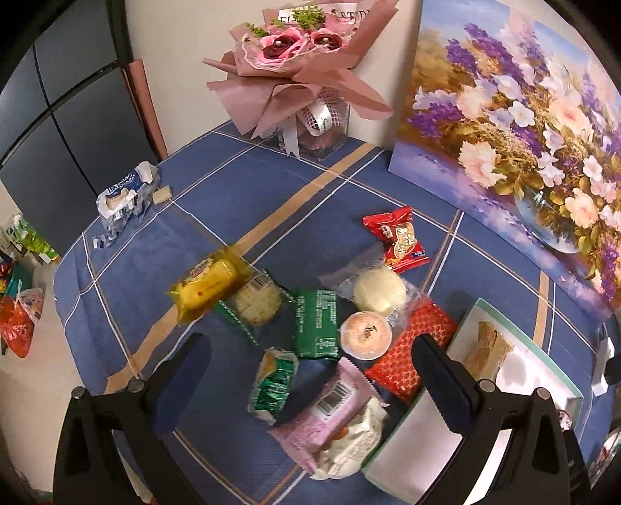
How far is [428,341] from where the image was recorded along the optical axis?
9.1cm

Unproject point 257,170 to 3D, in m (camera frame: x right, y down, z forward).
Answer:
(-0.099, -0.182, 0.417)

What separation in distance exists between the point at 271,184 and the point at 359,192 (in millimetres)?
149

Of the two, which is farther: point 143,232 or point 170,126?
point 170,126

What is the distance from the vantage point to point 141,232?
0.347 meters

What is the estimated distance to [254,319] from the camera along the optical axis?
0.789 feet

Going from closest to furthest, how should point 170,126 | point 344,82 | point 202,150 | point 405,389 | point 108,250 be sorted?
point 405,389 < point 344,82 < point 108,250 < point 202,150 < point 170,126

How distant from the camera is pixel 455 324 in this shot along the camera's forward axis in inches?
9.50

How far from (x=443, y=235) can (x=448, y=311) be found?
12.6cm

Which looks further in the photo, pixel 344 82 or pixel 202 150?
pixel 202 150

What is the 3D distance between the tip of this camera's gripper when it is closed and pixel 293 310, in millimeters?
137

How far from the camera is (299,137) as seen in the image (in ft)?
1.321

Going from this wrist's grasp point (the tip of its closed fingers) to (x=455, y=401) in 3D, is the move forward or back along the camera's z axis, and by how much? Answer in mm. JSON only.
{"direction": "back", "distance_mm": 68}

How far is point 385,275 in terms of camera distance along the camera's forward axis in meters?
0.242

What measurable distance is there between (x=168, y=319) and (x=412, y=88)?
49.4 cm

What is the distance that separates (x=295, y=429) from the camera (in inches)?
6.64

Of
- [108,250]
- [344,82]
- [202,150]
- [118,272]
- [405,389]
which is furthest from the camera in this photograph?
[202,150]

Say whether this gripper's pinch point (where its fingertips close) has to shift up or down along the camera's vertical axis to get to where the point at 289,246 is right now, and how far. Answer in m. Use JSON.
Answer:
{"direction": "up", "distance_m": 0.062}

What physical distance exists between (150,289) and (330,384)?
27.1 centimetres

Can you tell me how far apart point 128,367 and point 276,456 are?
0.213m

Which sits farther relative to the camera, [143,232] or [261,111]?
[143,232]

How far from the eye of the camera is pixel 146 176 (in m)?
0.383

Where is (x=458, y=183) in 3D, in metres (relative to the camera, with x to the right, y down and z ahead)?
(0.249, -0.138, 0.325)

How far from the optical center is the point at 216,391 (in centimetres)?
21.5

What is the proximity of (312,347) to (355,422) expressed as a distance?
0.083 metres

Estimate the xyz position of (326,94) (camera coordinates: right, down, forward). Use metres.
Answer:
(0.026, -0.253, 0.284)

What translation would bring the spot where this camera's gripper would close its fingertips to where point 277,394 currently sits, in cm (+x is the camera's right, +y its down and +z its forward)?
(-2.6, 6.8, 4.2)
